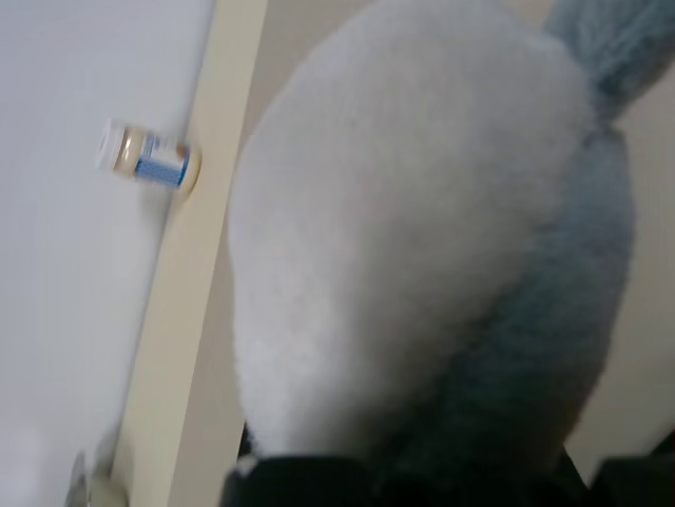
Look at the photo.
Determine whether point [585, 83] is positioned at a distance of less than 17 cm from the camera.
yes
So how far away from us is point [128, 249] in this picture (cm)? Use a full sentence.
The distance between the camera and point [128, 249] comes out to 64.3 cm.
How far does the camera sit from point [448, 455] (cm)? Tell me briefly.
Along the camera's viewing axis, point [448, 455] is 7.5 cm out.
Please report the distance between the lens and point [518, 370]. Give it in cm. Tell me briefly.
The z-distance from the camera to point [518, 370] is 7.9 cm.
